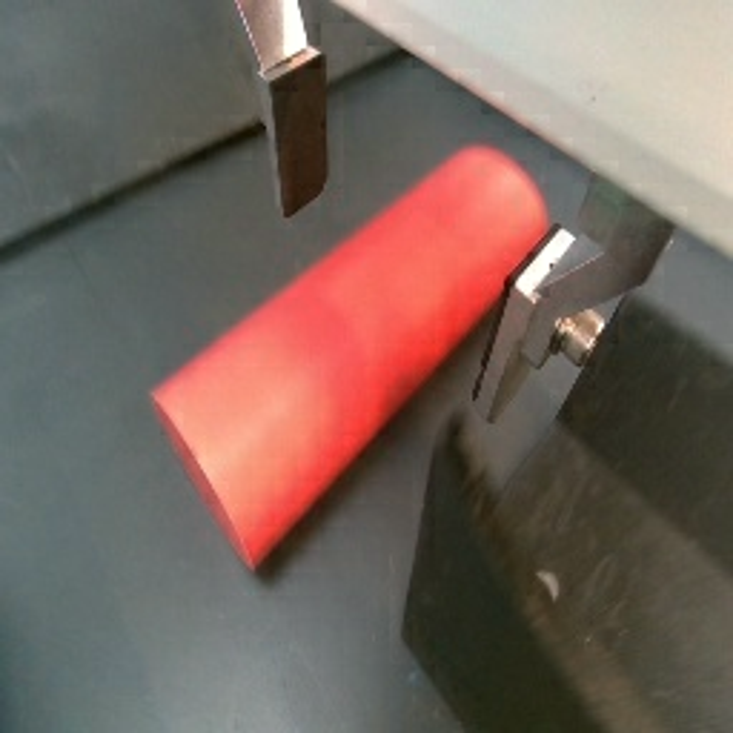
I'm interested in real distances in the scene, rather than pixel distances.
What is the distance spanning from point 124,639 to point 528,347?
0.128 m

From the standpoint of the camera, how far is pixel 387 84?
0.983 feet

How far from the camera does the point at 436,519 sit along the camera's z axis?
3.19 inches

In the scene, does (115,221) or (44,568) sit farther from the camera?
(115,221)

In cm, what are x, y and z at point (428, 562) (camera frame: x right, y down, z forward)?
(1.4, 3.0, 9.2)

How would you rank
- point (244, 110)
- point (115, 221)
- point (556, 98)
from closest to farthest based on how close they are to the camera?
1. point (556, 98)
2. point (115, 221)
3. point (244, 110)

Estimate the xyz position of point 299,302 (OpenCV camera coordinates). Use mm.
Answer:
(-20, -17, 152)

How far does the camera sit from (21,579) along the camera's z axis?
0.135m

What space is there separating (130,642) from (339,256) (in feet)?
0.372

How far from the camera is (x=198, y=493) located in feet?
0.491

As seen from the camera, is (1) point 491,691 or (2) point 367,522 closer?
(1) point 491,691

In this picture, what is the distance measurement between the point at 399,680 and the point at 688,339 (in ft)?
0.375

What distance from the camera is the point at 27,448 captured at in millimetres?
158

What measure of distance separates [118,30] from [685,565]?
0.293m

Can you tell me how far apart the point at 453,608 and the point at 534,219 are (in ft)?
0.432

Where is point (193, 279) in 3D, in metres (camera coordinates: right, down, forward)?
(-0.075, -0.031, 0.203)

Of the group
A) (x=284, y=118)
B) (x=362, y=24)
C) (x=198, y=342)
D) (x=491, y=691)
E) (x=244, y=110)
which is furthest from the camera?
(x=362, y=24)

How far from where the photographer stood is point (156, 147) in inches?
9.26

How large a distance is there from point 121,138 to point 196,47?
2.25 inches

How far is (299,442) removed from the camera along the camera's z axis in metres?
0.129

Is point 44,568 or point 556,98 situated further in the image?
point 44,568

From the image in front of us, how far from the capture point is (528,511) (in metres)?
0.139

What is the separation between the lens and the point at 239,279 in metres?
0.203
